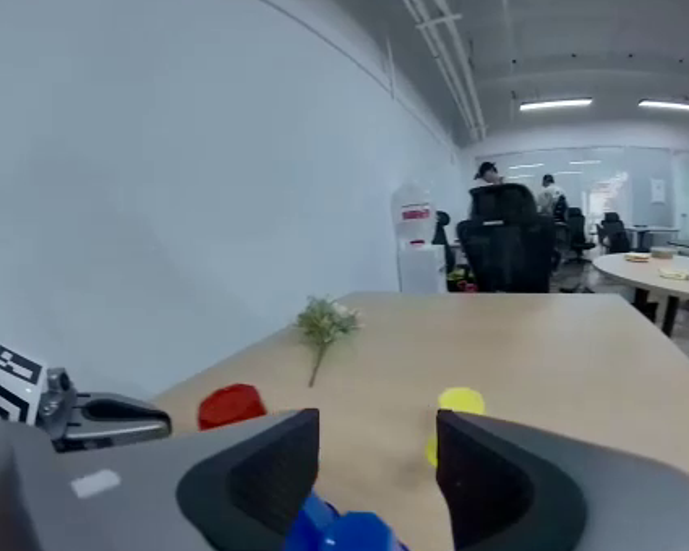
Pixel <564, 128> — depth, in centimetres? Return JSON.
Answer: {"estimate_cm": 313.2}
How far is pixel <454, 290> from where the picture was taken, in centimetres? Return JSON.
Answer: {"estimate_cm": 195.1}
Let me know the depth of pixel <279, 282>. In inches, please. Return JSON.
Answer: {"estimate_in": 35.7}
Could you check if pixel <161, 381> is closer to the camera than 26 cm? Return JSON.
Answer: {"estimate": false}
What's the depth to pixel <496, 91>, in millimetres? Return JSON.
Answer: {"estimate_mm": 3469}
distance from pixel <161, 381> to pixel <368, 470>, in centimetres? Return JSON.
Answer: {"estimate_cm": 60.2}
